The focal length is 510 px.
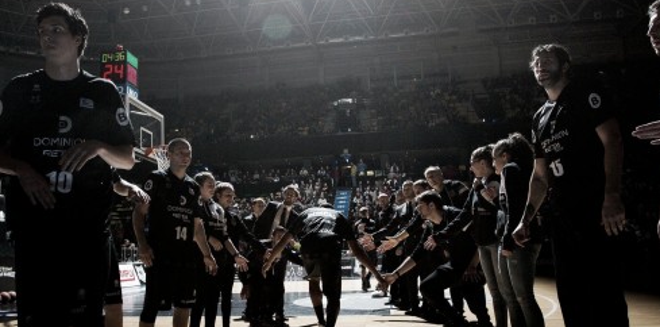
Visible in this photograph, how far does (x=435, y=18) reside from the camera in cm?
2835

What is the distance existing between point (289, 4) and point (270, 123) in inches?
267

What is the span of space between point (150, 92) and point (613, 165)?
32.4 meters

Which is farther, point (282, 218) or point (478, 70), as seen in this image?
point (478, 70)

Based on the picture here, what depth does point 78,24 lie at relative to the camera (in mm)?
2878

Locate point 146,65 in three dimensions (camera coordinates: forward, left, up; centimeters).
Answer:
(3231, 1173, 626)

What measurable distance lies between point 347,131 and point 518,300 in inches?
871

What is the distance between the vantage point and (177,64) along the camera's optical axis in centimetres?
3290

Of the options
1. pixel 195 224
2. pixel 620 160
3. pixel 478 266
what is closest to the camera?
pixel 620 160

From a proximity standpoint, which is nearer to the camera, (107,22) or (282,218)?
(282,218)

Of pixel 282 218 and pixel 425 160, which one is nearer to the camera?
pixel 282 218

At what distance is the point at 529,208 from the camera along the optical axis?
3943mm

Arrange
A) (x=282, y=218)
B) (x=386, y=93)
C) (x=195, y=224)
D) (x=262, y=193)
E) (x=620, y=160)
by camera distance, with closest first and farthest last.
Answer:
(x=620, y=160) < (x=195, y=224) < (x=282, y=218) < (x=262, y=193) < (x=386, y=93)

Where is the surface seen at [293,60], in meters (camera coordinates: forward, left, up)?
(32.00, 2.30, 6.51)

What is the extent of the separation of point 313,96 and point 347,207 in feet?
30.1

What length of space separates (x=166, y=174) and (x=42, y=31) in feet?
8.52

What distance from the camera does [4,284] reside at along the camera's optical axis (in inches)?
385

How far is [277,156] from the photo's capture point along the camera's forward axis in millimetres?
26954

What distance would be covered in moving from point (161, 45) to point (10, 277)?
23.7m

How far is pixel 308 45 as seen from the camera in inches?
1189

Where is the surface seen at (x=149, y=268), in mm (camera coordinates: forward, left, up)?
(4748, 1681, -970)

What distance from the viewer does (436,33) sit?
28.7 metres

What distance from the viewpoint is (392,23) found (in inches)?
1143
